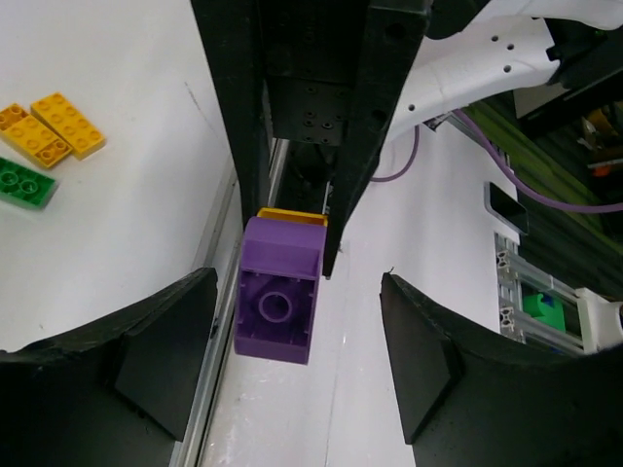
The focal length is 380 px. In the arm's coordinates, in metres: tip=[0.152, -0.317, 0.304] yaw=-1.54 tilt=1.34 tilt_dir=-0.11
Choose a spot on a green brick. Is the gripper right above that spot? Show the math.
Green brick: pixel (26, 189)
Where the gripper would land: (295, 279)
Offset right in the image ≈ -0.137 m
Offset up in the image ≈ 0.136 m
Image right, in the arm's axes = (cos(yaw), sin(yaw)) = (cos(-1.54), sin(-1.54)) = (0.031, -1.000)
Image up, in the arm's axes = (-sin(yaw), cos(yaw)) = (1.000, 0.031)
Move = offset right · image right + offset up · image up = -0.137 · (0.031, -1.000) + 0.136 · (1.000, 0.031) = (0.132, 0.141) m
New position = tip + move = (0.152, -0.317) + (0.132, 0.141) = (0.284, -0.176) m
Distance to move = √(0.132² + 0.141²) = 0.193 m
Lined up (within 0.02 m)? 0.193 ≥ 0.02, so no
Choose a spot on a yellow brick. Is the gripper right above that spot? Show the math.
Yellow brick: pixel (54, 111)
Where the gripper would land: (295, 279)
Offset right in the image ≈ -0.134 m
Offset up in the image ≈ 0.220 m
Image right, in the arm's axes = (cos(yaw), sin(yaw)) = (cos(-1.54), sin(-1.54)) = (0.031, -1.000)
Image up, in the arm's axes = (-sin(yaw), cos(yaw)) = (1.000, 0.031)
Move = offset right · image right + offset up · image up = -0.134 · (0.031, -1.000) + 0.220 · (1.000, 0.031) = (0.216, 0.141) m
New position = tip + move = (0.152, -0.317) + (0.216, 0.141) = (0.368, -0.176) m
Distance to move = √(0.216² + 0.141²) = 0.258 m
Lined up (within 0.02 m)? 0.258 ≥ 0.02, so no
